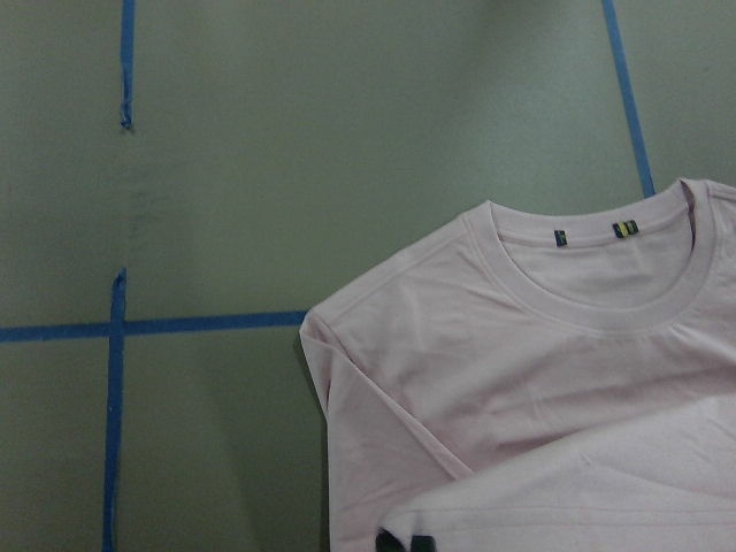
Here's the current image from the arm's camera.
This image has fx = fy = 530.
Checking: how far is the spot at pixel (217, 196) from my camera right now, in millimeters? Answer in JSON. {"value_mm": 384}
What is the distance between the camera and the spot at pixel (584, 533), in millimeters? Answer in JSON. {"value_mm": 284}
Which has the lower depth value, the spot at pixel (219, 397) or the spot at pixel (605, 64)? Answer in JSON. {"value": "spot at pixel (219, 397)"}
